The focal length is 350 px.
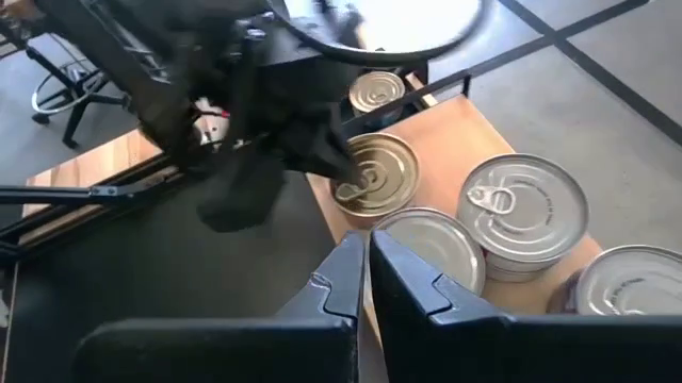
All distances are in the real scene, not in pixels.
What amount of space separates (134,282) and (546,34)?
2179 millimetres

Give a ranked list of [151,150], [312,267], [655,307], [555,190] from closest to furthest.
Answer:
[655,307], [555,190], [312,267], [151,150]

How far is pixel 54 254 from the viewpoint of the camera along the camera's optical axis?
0.598 m

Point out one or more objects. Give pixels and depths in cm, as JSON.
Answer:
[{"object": "silver-lidded tins", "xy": [522, 207], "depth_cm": 25.2}]

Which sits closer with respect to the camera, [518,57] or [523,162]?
[523,162]

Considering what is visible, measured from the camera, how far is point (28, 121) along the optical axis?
1.986 metres

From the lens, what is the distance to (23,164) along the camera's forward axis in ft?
5.910

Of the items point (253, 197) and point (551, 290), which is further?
point (551, 290)

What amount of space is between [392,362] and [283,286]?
42.6 cm

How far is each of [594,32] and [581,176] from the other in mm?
919

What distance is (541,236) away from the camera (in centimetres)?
23.8

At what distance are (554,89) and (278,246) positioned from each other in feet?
5.576

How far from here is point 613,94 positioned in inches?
62.00

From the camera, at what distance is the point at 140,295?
1.721ft

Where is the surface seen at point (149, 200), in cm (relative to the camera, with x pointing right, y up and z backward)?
(-33.8, -1.4, -61.0)

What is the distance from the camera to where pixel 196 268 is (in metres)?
0.528

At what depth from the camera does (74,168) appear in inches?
25.87

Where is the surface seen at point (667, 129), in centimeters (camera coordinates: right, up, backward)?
(137.9, 26.7, -143.8)
